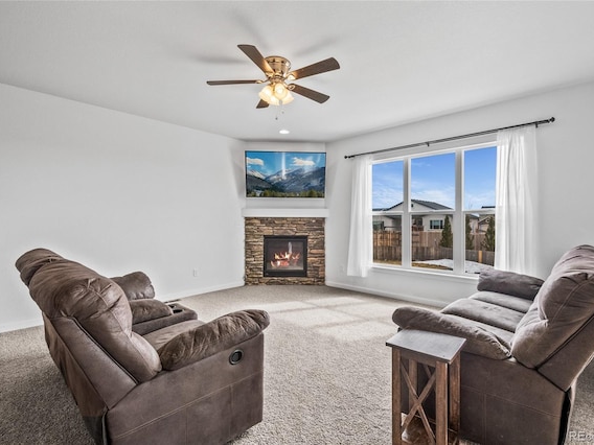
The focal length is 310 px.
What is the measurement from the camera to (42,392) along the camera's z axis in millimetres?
2209

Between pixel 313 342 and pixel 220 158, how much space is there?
11.8 ft

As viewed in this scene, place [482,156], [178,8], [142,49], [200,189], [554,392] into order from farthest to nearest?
[200,189], [482,156], [142,49], [178,8], [554,392]

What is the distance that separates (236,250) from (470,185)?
387cm

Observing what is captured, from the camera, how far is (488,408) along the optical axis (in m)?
1.57

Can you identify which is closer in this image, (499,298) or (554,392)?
(554,392)

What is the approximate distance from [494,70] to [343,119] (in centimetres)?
191

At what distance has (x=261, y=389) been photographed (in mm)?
1776

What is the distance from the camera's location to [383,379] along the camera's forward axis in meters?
2.31

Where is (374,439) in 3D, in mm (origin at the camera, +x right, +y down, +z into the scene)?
(425, 1180, 1685)

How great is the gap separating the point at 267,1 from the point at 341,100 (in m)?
1.82

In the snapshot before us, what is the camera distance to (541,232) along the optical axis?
3.44 metres

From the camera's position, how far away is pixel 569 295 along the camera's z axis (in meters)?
1.37

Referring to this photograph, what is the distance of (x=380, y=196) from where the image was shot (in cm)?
511

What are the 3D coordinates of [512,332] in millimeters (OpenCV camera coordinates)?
(1466, 749, 2086)

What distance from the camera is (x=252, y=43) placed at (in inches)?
98.5

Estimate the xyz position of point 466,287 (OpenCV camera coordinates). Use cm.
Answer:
(224, 86, 405)

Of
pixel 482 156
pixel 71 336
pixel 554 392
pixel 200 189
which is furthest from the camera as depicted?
pixel 200 189

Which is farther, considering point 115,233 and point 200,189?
point 200,189

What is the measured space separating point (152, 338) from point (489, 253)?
395cm

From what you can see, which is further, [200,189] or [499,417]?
[200,189]

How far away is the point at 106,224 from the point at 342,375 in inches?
139

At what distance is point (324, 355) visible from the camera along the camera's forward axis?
8.97 ft
